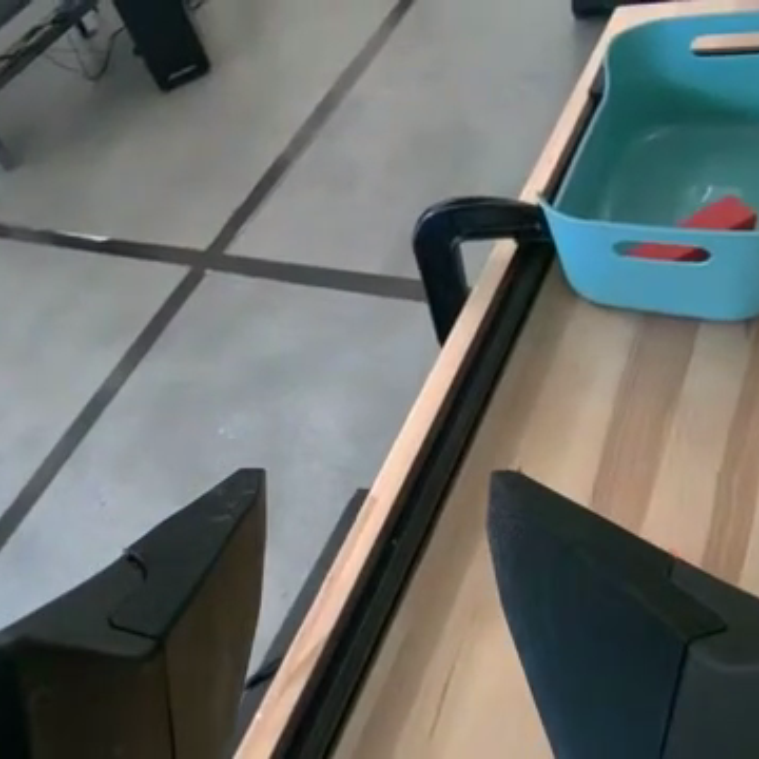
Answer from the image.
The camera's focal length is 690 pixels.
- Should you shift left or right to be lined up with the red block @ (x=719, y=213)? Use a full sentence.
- To reach the red block @ (x=719, y=213), the hand has to go right.
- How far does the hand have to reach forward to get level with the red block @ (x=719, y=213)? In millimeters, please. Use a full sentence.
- Projected onto the approach axis, the distance from the fingertips to the red block @ (x=719, y=213) comes to 321 mm.
